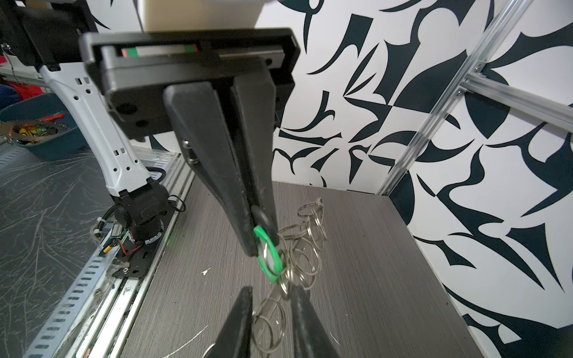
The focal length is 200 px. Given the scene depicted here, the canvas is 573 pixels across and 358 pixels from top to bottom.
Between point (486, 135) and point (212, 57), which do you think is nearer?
point (212, 57)

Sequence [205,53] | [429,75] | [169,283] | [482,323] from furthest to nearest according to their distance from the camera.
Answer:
[429,75] → [482,323] → [169,283] → [205,53]

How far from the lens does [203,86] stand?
8.7cm

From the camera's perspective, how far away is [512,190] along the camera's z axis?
0.449 metres

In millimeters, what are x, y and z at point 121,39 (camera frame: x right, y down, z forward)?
(-63, -55, 83)

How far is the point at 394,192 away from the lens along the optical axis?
0.782 metres

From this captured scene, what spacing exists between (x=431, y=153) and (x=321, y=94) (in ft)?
1.332

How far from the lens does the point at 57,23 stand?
0.258m

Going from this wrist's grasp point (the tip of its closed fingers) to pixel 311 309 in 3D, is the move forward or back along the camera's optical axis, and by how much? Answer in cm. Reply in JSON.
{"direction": "back", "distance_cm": 2.1}

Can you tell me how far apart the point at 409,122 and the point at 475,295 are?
47.5 centimetres

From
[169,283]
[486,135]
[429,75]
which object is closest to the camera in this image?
[169,283]

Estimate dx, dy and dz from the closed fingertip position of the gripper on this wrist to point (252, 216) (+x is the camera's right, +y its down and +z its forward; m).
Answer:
(-0.010, -0.034, 0.004)

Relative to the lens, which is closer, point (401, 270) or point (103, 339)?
point (103, 339)

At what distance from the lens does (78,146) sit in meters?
0.600

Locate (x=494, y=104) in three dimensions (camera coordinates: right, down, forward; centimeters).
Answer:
(55.1, -18.0, 49.9)

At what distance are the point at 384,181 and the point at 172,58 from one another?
873mm

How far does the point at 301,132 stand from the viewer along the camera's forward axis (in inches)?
26.61

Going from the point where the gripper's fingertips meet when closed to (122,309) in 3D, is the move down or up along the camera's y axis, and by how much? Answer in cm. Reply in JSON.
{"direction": "down", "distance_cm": 16.7}

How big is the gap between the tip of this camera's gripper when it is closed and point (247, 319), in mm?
26

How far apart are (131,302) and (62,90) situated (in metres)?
0.348

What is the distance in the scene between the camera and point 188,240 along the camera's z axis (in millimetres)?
483

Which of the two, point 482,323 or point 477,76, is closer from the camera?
point 482,323

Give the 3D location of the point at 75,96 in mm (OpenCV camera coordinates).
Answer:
(-290, -117, 293)

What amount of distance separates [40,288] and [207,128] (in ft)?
1.685

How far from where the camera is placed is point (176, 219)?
1.710ft

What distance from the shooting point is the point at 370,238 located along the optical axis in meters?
0.598

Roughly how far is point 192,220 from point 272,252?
1.601 ft
